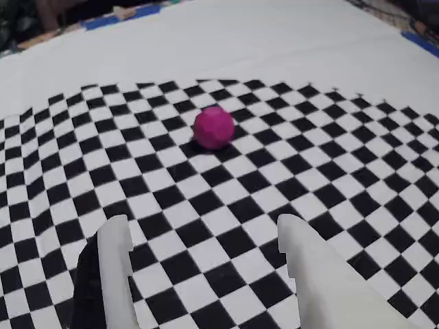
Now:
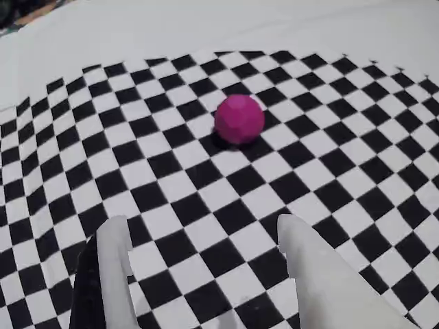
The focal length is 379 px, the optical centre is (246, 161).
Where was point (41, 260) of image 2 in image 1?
[36, 234]
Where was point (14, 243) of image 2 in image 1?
[12, 220]
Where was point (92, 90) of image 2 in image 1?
[90, 104]
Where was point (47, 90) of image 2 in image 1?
[49, 103]
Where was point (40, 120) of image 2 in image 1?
[42, 126]
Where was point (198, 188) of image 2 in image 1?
[176, 181]
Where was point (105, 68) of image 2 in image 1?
[101, 88]
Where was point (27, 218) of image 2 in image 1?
[26, 202]
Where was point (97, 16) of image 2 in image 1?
[94, 46]
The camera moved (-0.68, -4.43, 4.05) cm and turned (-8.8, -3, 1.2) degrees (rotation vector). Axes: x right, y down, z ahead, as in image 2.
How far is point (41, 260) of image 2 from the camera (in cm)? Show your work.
In image 1: (36, 234)
Lens distortion: too large to triangulate
Estimated depth: about 20.2 cm
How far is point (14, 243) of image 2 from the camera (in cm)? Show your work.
In image 1: (12, 220)
Lens distortion: too large to triangulate
Estimated depth: about 20.7 cm
